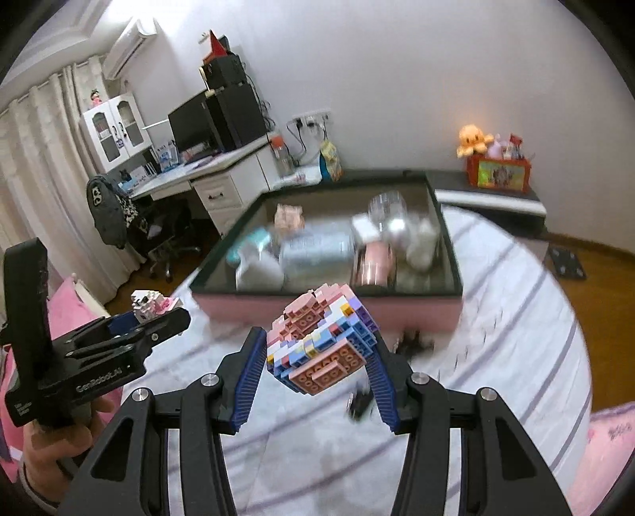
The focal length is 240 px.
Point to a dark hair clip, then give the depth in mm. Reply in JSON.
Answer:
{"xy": [412, 341], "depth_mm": 195}

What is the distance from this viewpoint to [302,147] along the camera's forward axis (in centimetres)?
137.0

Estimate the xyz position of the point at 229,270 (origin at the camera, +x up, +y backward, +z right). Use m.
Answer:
(0.002, -0.324, -0.115)

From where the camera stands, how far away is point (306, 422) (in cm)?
17.1

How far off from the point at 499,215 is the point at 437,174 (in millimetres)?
405

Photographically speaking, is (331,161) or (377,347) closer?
(377,347)

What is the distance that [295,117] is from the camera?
49.26 inches

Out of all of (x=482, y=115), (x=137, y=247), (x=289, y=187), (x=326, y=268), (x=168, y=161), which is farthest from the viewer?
(x=168, y=161)

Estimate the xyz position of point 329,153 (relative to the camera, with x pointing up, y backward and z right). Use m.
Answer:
(0.642, -1.209, 0.088)

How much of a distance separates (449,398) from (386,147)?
138.6 cm

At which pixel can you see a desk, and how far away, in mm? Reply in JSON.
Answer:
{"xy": [205, 170], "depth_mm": 1089}

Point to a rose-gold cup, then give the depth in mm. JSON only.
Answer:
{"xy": [373, 269], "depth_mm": 216}

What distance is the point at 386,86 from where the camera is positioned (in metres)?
0.938

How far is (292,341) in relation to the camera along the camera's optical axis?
0.104 m

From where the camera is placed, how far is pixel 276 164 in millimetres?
1381

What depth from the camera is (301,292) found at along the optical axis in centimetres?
20.3

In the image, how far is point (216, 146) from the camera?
140.1 centimetres

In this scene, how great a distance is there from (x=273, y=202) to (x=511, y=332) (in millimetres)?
395

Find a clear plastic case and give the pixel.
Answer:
(318,250)

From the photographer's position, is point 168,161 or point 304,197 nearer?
point 304,197

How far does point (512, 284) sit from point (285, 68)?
1.482 m
